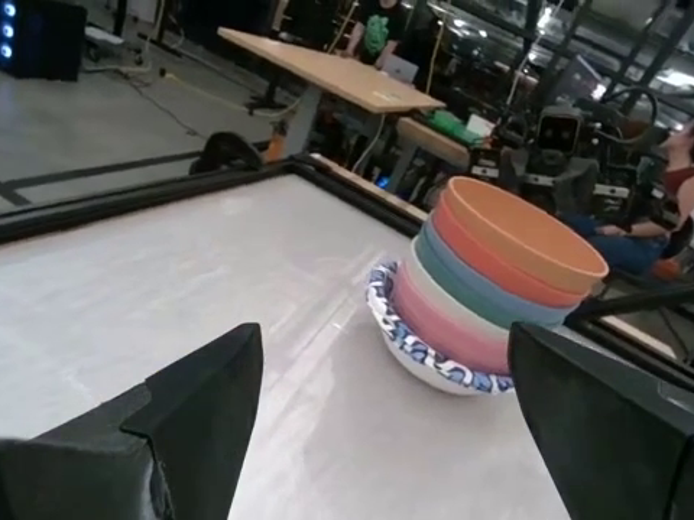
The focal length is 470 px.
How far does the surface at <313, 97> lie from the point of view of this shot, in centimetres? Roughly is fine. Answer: Roughly 242 cm.
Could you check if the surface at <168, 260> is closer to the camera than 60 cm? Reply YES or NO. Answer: YES
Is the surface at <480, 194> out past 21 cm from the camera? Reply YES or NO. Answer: YES
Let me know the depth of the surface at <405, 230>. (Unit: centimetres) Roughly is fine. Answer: 80 cm from the camera.
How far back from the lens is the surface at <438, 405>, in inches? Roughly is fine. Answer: It's 17 in away.
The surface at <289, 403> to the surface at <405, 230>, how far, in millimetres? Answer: Close to 496 mm.
